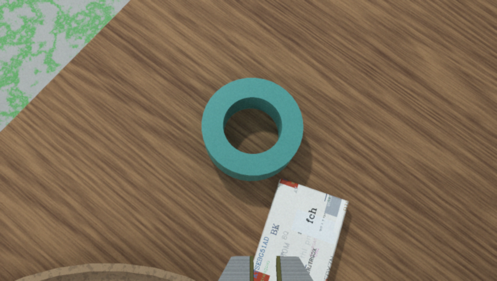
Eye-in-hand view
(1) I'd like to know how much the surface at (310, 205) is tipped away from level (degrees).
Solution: 0°
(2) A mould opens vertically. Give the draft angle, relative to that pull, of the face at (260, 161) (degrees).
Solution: 90°
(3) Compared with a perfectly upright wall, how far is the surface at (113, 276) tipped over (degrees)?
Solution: 48°
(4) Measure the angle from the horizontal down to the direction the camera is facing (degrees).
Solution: 75°
